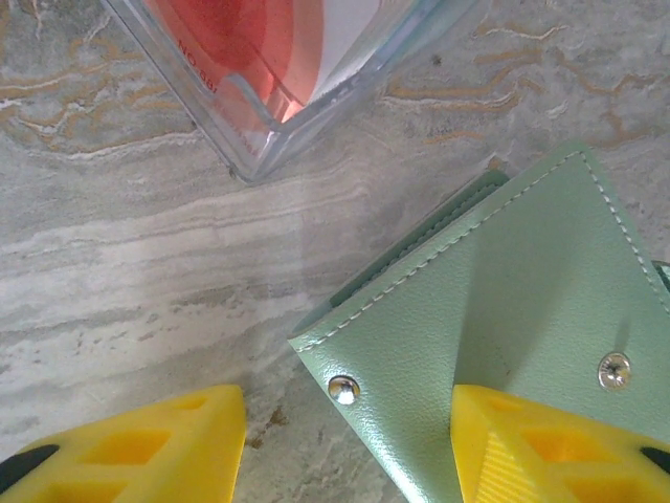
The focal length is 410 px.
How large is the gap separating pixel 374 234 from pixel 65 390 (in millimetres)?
77

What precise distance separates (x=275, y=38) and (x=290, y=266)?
0.167 feet

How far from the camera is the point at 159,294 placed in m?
0.091

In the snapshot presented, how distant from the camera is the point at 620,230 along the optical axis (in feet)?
0.321

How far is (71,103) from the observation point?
3.44 inches

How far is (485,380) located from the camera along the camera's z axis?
9.1cm

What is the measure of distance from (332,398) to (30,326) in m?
0.065

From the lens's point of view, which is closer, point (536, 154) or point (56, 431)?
point (56, 431)

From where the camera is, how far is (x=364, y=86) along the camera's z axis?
104 millimetres

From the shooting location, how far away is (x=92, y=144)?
0.290 ft

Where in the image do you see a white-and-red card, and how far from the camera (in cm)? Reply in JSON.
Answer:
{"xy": [262, 42], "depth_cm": 6.6}

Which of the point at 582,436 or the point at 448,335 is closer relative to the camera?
the point at 582,436

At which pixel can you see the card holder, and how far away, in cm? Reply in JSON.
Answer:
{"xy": [513, 293], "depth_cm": 9.2}

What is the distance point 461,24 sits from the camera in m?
0.111

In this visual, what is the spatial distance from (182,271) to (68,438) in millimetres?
38

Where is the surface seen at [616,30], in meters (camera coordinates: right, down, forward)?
(0.085, -0.068, 0.125)

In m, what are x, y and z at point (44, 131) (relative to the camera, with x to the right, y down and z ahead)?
(-0.063, -0.026, 0.086)

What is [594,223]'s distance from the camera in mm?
97

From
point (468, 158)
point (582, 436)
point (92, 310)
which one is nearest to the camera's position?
point (582, 436)
